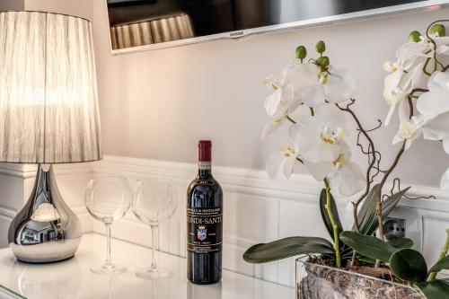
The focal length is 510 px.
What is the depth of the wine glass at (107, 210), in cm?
138.7
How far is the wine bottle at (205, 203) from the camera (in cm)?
120.9
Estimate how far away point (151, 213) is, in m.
1.34
